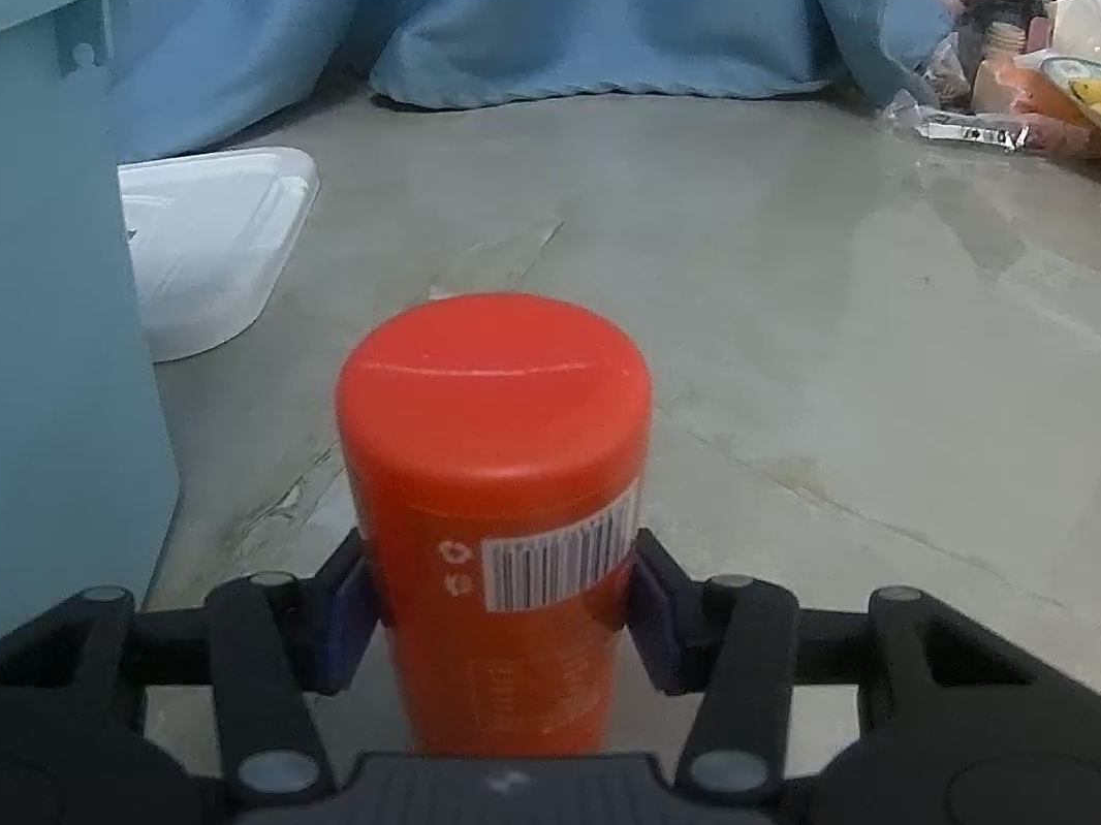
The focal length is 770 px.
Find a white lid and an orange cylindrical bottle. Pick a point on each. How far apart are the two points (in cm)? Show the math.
White lid: pixel (212, 223), depth ≈ 40.2 cm
Orange cylindrical bottle: pixel (493, 423), depth ≈ 9.8 cm
Difference across the image ≈ 18.5 cm
Depth difference = 40.2 - 9.8 = 30.4 cm
Total distance = sqrt(difference across the image^2 + depth difference^2) = sqrt(18.5^2 + 30.4^2) = 35.6 cm
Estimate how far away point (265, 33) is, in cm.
52.4
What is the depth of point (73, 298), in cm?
16.5
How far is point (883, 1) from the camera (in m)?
0.519
